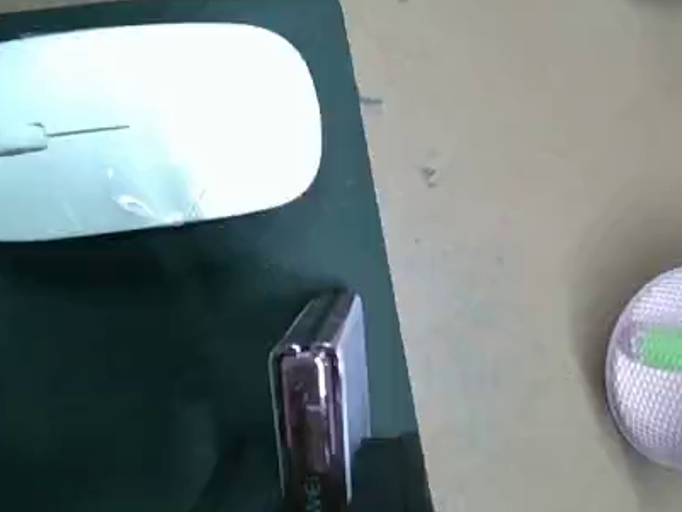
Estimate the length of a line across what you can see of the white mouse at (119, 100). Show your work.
Actual size: about 5.6 cm
Opposite edges: (111, 29), (135, 228)
Size in the image = sqrt((135 - 111)^2 + (228 - 29)^2) = 200 px
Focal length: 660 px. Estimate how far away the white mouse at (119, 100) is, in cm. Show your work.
Depth = focal length * actual size / size in the image = 660 * 5.6 / 200 = 18.5 cm
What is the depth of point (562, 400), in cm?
25.1
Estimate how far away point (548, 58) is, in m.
0.243
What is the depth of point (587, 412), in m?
0.254
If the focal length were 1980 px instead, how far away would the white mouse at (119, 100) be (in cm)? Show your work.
Depth = focal length * actual size / size in the image = 1980 * 5.6 / 200 = 55.4 cm
